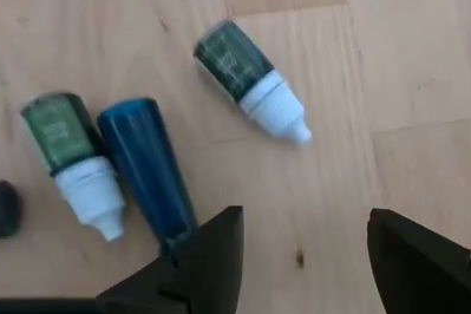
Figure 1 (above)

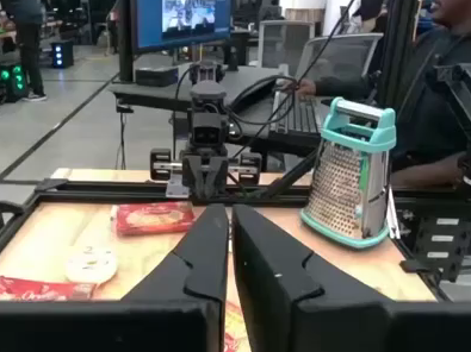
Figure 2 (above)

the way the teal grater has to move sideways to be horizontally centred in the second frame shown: left.
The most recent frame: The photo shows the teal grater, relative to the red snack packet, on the right.
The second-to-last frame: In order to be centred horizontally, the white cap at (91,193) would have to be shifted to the right.
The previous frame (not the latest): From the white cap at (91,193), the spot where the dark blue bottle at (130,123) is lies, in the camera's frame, 1 cm to the right, 2 cm up and 0 cm back.
